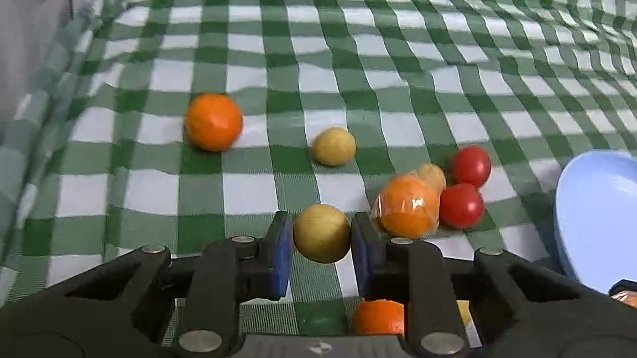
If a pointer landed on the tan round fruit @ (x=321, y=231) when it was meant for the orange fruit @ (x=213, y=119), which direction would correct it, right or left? Left
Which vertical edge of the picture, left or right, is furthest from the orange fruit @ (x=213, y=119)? Right
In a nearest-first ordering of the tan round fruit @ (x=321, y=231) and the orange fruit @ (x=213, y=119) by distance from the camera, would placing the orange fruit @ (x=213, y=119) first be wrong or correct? Wrong
